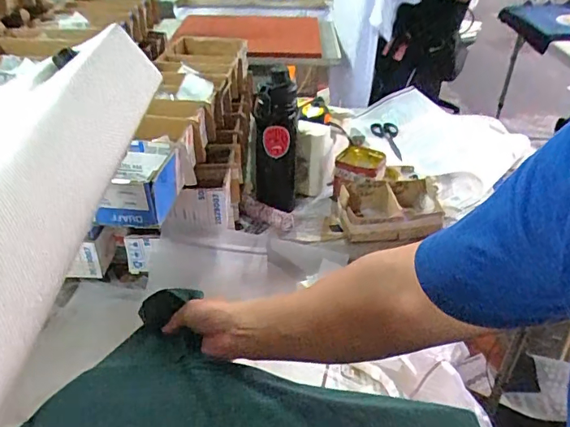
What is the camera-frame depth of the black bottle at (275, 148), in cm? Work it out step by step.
Edges: (275, 69), (275, 208)
True span parallel to the image plane ≈ 25.5 cm
Apparent span = 208 − 69 = 139 px
Focal length ≈ 480 px
Depth = focal length × true span / apparent span = 480 × 25.5 / 139 = 88.1 cm
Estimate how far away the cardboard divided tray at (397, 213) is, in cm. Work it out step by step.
Edges: (338, 215), (443, 210)
True span parallel to the image plane ≈ 20.0 cm
Apparent span = √((443 − 338)² + (215 − 210)²) = 105 px
Depth = focal length × true span / apparent span = 480 × 20.0 / 105 = 91.4 cm
